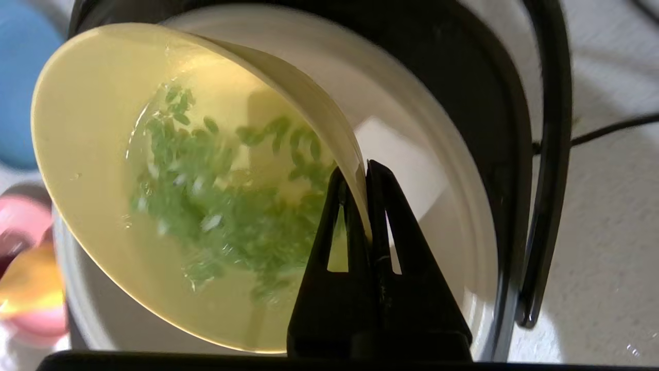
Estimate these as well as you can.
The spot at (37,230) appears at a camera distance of 41.3 cm.
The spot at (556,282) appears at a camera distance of 26.5 cm.
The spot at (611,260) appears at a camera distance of 25.6 cm.
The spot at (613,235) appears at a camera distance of 25.3 cm.
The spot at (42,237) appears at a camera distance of 41.2 cm.
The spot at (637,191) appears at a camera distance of 24.4 cm.
